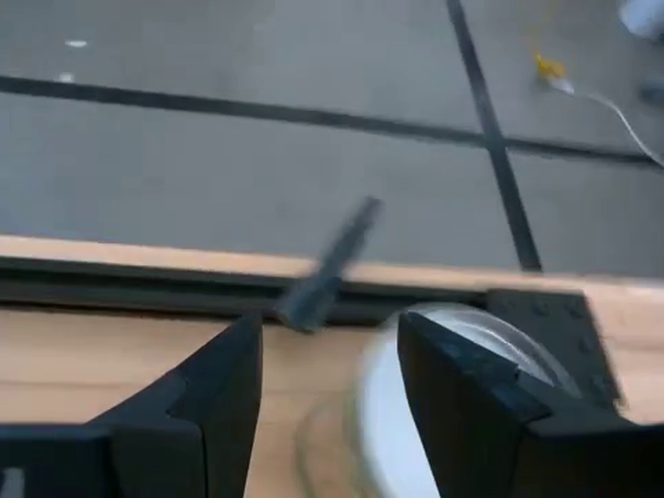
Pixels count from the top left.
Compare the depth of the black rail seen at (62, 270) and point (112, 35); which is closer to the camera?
The black rail seen at (62, 270)
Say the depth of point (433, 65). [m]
Around 1.86 m
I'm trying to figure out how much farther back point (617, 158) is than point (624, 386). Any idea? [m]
Around 1.55 m
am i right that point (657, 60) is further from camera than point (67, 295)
Yes
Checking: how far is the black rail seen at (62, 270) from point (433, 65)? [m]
Around 1.90 m
